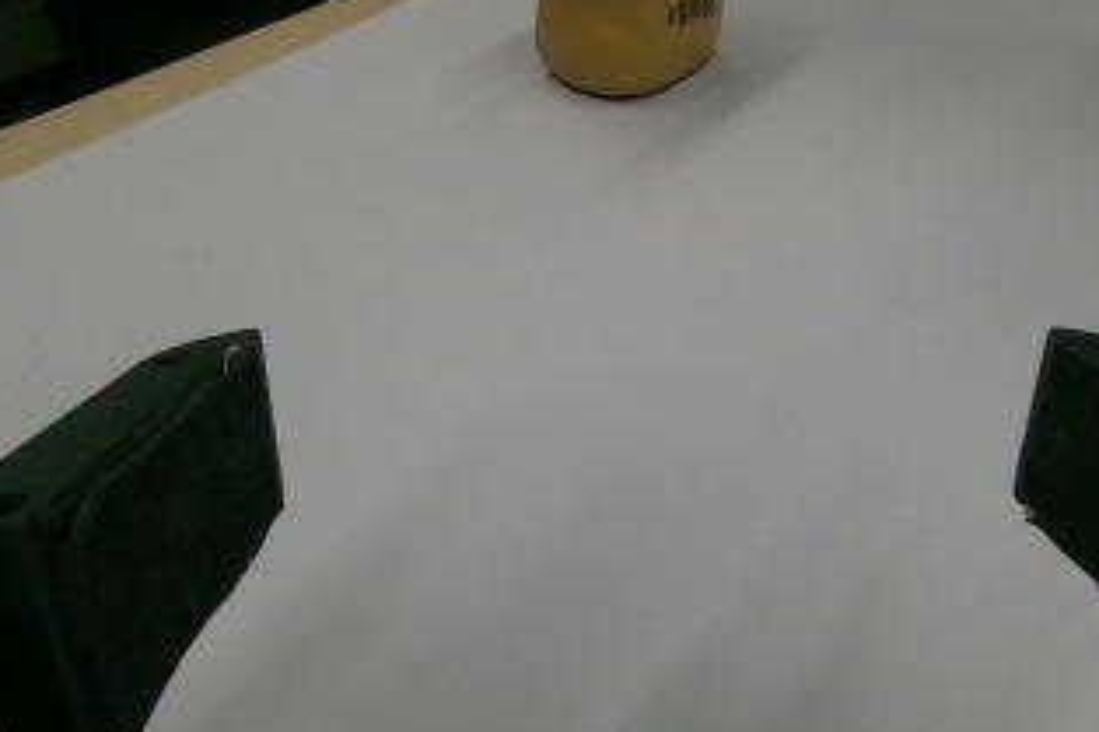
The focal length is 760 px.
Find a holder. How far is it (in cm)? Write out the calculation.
Pixel: (631, 15)
Edge pixels: (537, 15), (719, 15)
Size in the image = 719 - 537 = 182 px
Real size ≈ 7.7 cm
Depth = focal length · real size / size in the image = 760 · 7.7 / 182 = 32.2 cm
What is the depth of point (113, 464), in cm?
6.4
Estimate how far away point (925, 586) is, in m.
0.163
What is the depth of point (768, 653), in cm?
15.4
